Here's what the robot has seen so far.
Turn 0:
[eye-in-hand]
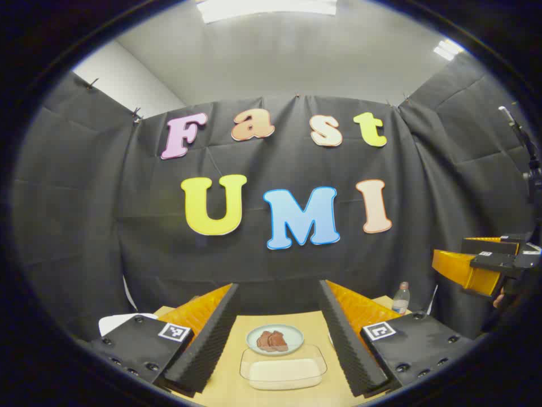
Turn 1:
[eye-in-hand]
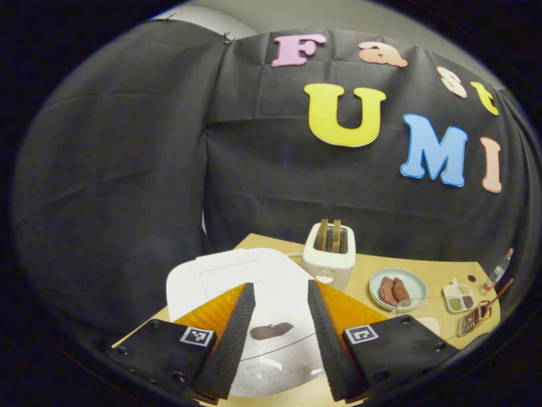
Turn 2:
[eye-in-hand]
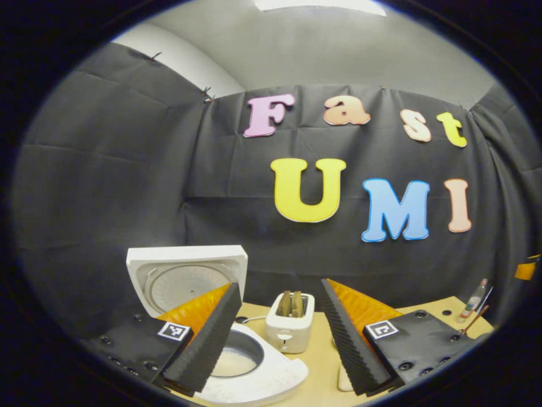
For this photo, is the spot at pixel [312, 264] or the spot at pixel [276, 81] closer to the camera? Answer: The spot at pixel [312, 264]
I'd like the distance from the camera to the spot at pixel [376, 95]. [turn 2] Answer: 75.7cm
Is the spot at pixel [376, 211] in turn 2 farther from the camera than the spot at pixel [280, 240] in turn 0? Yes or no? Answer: No
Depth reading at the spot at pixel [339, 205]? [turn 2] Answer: 78.4cm
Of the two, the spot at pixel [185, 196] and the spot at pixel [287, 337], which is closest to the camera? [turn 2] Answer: The spot at pixel [287, 337]
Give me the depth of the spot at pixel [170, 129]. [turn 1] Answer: 67.6cm
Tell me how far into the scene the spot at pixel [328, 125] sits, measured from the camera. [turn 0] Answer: 92.4cm
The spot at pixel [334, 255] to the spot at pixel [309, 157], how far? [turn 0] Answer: 58.4cm
